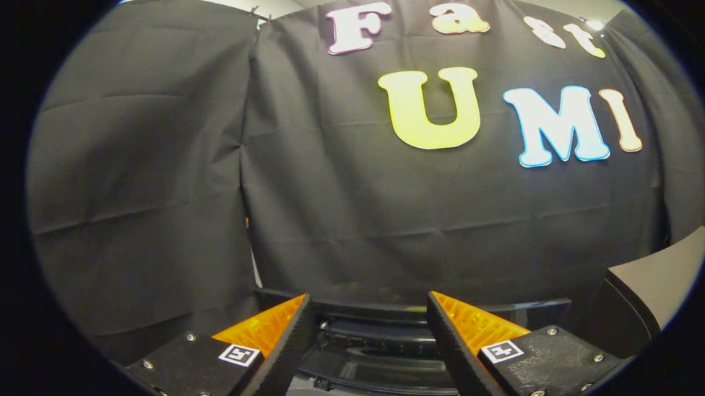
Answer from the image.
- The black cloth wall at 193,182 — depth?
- Its depth is about 0.543 m.
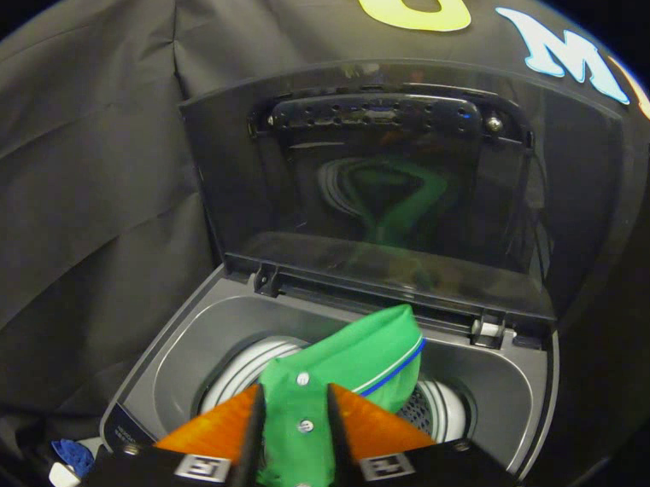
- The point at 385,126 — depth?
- Its depth is about 0.179 m.
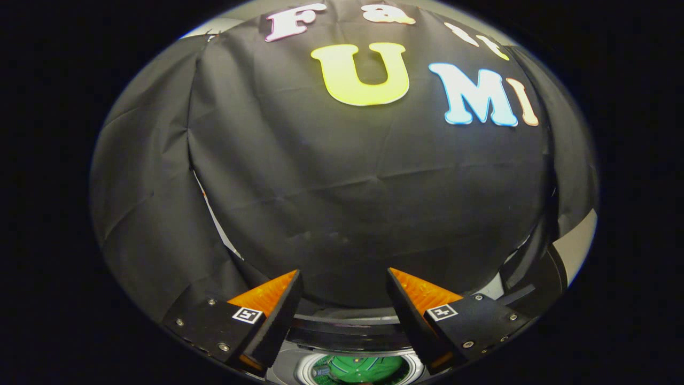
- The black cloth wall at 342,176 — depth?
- Its depth is about 0.536 m.
